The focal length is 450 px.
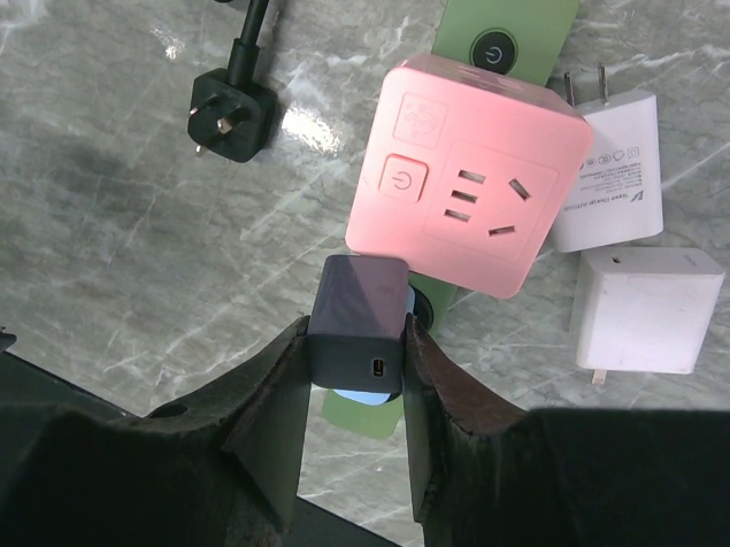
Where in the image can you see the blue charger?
[365, 398]

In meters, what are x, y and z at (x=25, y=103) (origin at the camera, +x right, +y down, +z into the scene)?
(-0.185, -0.093, 0.247)

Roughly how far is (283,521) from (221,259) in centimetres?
19.1

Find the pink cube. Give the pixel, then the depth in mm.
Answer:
(468, 187), 130 mm

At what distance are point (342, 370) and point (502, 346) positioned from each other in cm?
15.6

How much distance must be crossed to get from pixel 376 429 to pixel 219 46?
22.3cm

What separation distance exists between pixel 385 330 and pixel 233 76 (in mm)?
142

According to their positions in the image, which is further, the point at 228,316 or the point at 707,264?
the point at 228,316

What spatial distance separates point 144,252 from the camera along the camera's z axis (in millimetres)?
280

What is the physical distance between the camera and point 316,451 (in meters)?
0.34

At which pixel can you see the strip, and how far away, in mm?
[508, 32], 162 mm

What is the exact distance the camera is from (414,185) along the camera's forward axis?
132 millimetres

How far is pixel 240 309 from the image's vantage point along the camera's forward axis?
286 mm

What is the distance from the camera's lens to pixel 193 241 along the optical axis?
10.58 inches

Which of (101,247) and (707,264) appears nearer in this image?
(707,264)

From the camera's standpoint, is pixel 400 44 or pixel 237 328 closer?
pixel 400 44

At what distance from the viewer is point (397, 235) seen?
0.466 ft

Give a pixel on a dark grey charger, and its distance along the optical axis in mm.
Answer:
(359,325), 127 mm

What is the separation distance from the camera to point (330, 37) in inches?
7.93

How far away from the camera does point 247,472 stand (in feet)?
0.25

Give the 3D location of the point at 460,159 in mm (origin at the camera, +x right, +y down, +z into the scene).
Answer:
(27, -32, 127)
